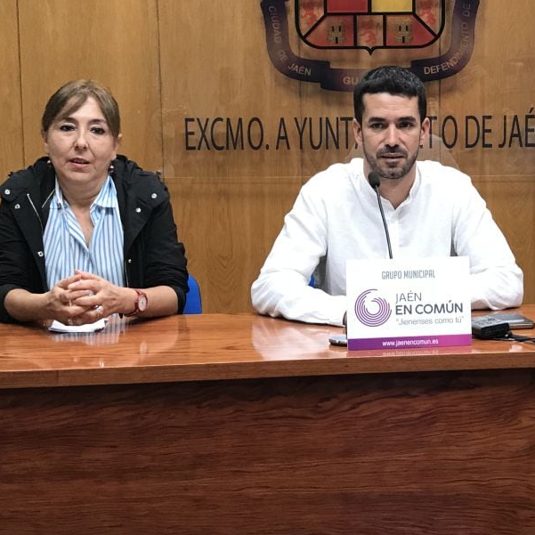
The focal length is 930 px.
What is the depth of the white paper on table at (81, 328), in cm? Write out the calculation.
Edge pixels: (48, 328), (106, 326)
Physical span across the view ≈ 13.0 cm
Apparent span = √((106 - 48)² + (328 - 326)²) = 58 px
Depth = focal length × physical span / apparent span = 930 × 13.0 / 58 = 208.4 cm
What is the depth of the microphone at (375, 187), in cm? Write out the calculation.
Edge pixels: (370, 171), (393, 256)
Physical span across the view ≈ 21.6 cm
Apparent span = √((393 - 370)² + (256 - 171)²) = 88 px
Depth = focal length × physical span / apparent span = 930 × 21.6 / 88 = 228.3 cm
